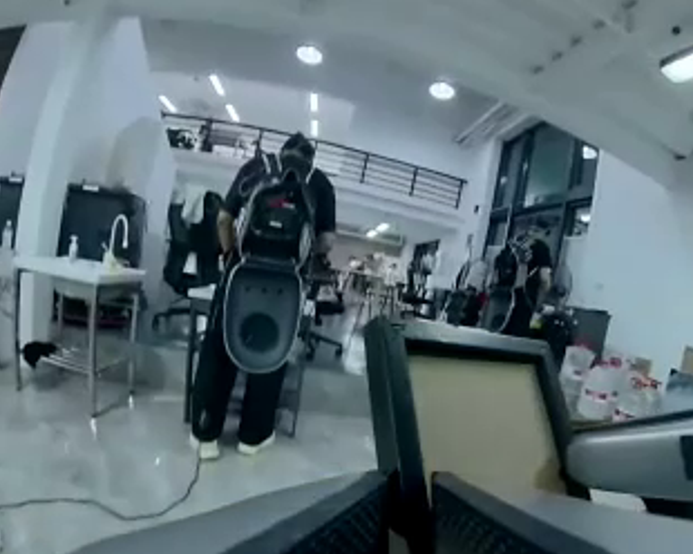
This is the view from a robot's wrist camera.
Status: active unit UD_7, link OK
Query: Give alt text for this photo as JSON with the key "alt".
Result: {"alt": "A person in dark clothes seen from behind in a bright, white-walled workspace with a railed upper level"}
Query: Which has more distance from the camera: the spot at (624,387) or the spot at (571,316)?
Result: the spot at (571,316)
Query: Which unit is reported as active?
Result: The active unit is UD_7.
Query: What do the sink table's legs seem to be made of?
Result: Metal
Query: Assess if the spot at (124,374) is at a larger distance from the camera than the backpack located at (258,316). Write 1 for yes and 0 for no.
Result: 1
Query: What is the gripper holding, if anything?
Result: Nothing clearly visible in its grip
